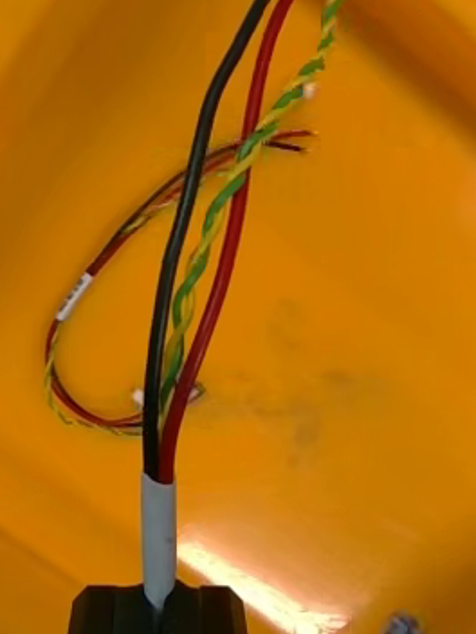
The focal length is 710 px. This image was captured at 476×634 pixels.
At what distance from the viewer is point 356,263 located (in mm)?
277

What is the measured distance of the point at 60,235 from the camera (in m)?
0.269

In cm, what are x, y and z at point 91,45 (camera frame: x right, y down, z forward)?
(-5.2, -9.6, 24.3)

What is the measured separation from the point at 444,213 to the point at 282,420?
10.5 cm

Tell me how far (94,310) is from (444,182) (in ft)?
0.463

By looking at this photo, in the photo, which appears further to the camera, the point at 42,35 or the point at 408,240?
the point at 408,240

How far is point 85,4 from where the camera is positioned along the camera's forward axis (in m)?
0.220

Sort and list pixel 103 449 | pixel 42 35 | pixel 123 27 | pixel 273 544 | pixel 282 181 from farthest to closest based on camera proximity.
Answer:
pixel 273 544
pixel 103 449
pixel 282 181
pixel 123 27
pixel 42 35

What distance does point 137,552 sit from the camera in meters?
0.328

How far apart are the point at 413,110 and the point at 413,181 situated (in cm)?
2.5

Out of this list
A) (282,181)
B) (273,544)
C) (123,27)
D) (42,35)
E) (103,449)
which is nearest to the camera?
(42,35)

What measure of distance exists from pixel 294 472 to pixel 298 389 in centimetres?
4.0

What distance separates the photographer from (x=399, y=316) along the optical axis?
28.6 cm

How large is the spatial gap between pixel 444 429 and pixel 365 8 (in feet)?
0.560

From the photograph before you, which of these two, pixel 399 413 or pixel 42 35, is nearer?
pixel 42 35

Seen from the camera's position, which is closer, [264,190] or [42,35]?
[42,35]

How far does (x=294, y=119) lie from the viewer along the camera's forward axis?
0.835ft

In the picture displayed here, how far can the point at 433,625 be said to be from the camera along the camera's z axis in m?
0.348

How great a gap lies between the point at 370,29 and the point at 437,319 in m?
0.113

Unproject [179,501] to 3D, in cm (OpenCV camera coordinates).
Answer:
(-2.6, 8.0, 31.7)

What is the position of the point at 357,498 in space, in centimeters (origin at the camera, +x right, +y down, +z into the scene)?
(5.1, 7.7, 31.9)

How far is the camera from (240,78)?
0.817 feet

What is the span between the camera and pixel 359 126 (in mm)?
257
